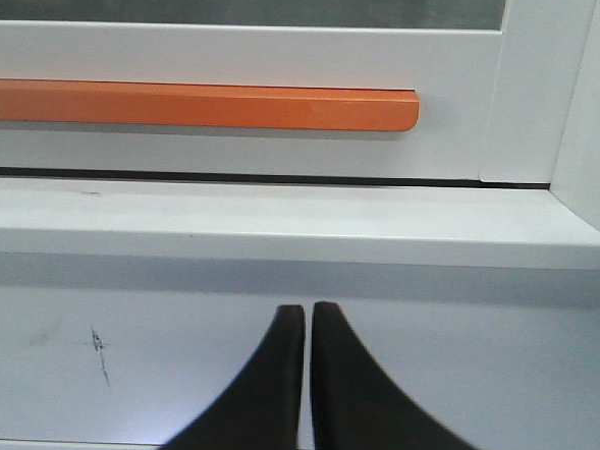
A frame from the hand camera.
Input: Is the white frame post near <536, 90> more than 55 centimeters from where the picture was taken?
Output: no
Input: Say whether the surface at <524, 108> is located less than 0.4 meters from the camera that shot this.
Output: yes
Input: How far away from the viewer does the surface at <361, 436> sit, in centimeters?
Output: 6.6
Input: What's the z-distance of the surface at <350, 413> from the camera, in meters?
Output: 0.072
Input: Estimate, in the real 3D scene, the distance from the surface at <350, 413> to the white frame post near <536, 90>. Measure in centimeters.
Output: 32.4
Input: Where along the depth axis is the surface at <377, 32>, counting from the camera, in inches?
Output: 12.5
